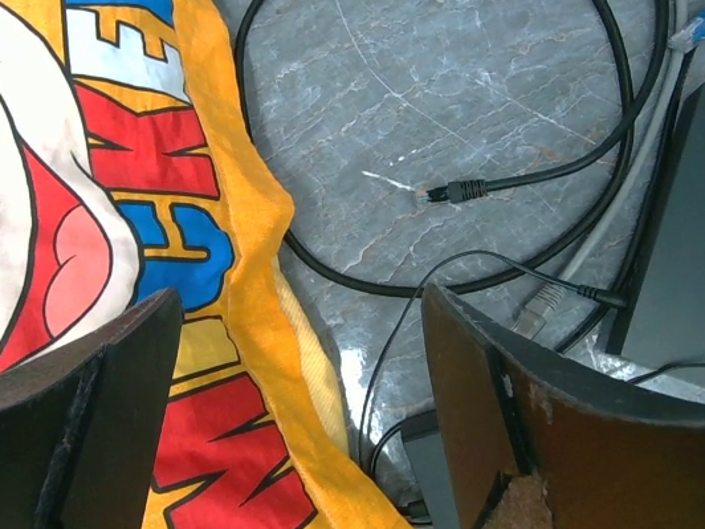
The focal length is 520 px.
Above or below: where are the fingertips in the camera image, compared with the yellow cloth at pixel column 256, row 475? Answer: above
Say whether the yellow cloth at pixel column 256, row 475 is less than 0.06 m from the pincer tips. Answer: nope
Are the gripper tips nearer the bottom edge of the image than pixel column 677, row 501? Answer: nope
